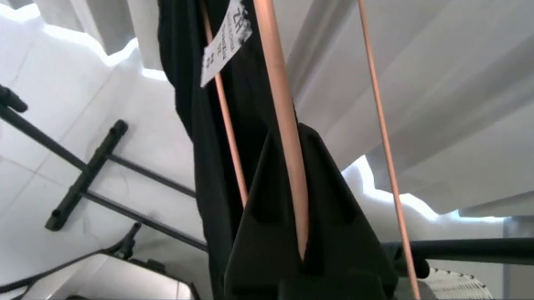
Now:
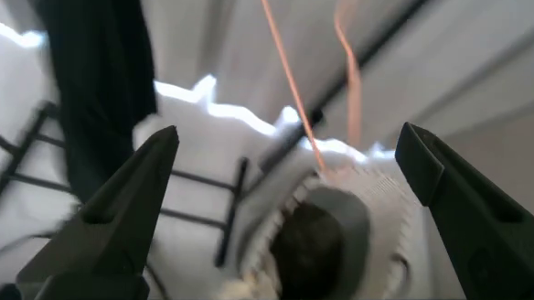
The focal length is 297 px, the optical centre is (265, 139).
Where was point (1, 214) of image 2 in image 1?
[70, 228]
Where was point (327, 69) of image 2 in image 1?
[417, 132]
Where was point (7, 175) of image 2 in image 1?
[80, 192]
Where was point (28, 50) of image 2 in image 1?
[110, 69]
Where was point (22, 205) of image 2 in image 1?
[87, 221]
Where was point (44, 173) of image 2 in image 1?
[111, 193]
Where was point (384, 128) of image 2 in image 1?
[471, 197]
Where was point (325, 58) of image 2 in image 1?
[417, 123]
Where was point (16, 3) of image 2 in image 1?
[109, 27]
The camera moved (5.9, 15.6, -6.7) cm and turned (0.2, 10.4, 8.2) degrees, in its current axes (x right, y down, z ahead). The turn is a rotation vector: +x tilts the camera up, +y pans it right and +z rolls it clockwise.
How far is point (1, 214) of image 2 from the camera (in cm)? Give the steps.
Same point in image 1: (70, 228)
Lens distortion: small
With the camera's turn undone = (70, 228) rotated by (-0.2, -10.4, -8.2) degrees = (-1, 278)
Shift in y = 278 - 214 = 64 px
Pixels from centre = 278 - 139 = 139 px
Depth = (focal length * move down - pixels from centre * move ahead) / shift = (297 * 15.6 - 139 * (-6.7)) / 64 = (4633.2 - (-931.3)) / 64 = 5564.5 / 64 = 86.9 cm
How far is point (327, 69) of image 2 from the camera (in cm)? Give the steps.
Same point in image 1: (417, 132)
Lens distortion: small
With the camera's turn undone = (417, 132) rotated by (-0.2, -10.4, -8.2) degrees = (352, 117)
Shift in y = 117 - 69 = 48 px
Pixels from centre = 117 - 139 = -22 px
Depth = (focal length * move down - pixels from centre * move ahead) / shift = (297 * 15.6 - (-22) * (-6.7)) / 48 = (4633.2 - 147.4) / 48 = 4485.8 / 48 = 93.5 cm
